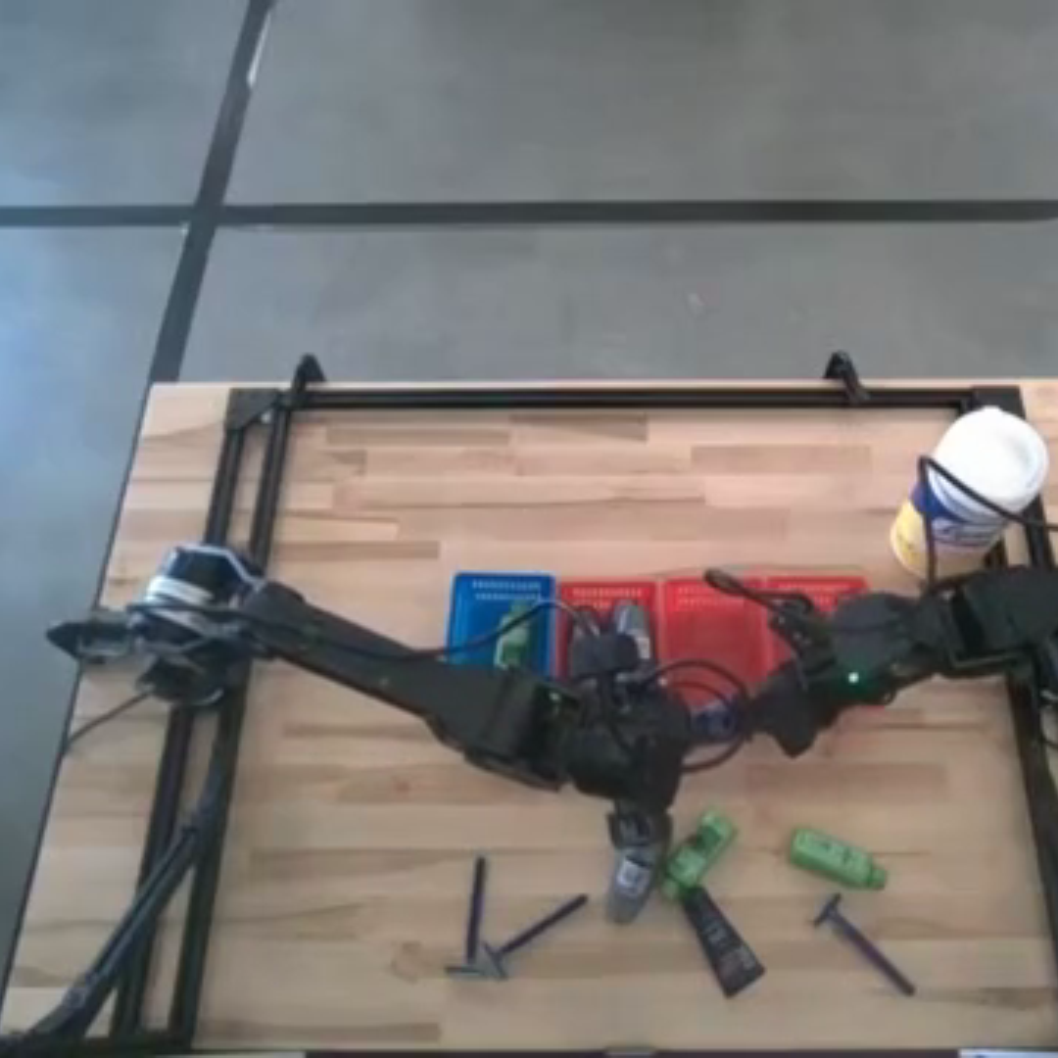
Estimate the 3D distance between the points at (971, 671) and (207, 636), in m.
0.57
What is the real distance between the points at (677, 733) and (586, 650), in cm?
12.5
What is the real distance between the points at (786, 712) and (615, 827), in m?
0.18
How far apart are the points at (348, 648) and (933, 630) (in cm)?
43.6
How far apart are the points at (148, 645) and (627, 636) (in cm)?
38.2
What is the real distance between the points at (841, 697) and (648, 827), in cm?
19.6
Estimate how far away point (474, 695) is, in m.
0.68
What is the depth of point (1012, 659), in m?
0.73
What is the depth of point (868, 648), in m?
0.70
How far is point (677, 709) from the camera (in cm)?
76.1
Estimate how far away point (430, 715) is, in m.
0.67
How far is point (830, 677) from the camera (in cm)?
79.2
